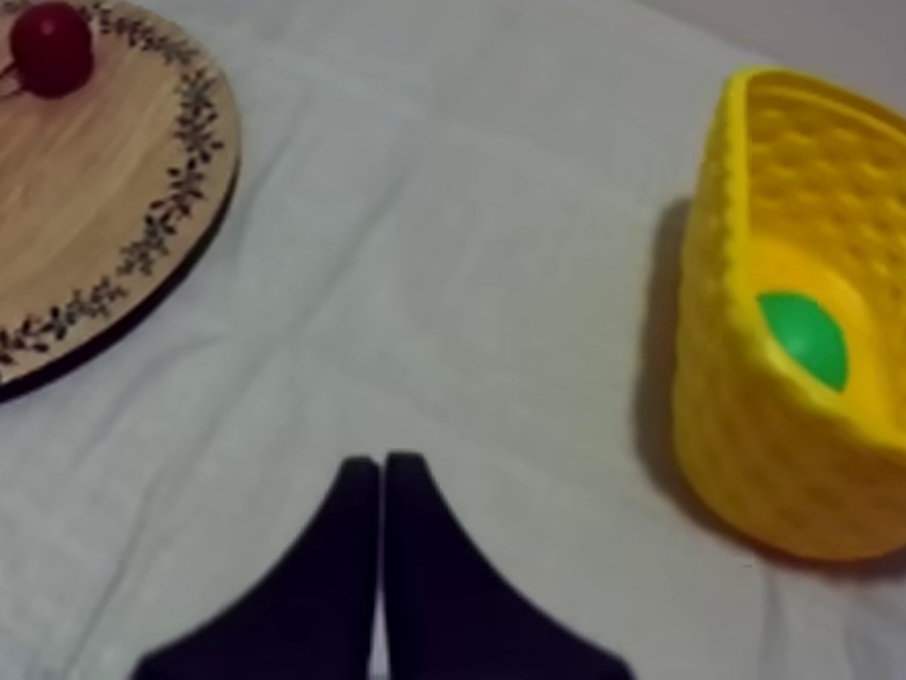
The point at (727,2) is 2.9 centimeters above the table.
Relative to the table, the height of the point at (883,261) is 2.6 centimeters.
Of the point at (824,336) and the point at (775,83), the point at (775,83) is higher.
